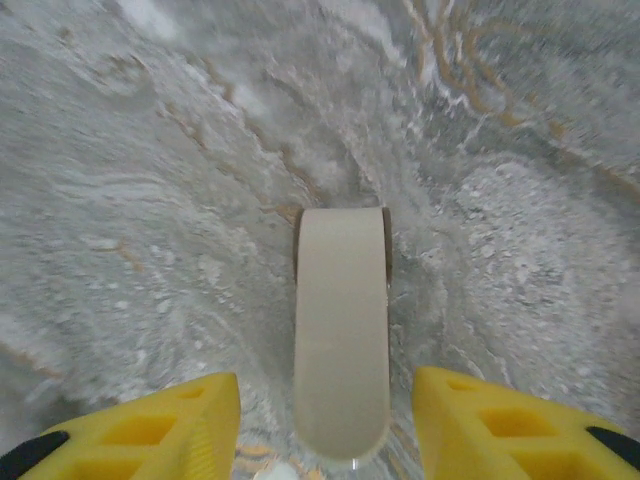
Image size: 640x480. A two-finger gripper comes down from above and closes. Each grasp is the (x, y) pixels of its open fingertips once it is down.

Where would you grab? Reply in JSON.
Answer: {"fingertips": [[274, 311], [421, 312]]}

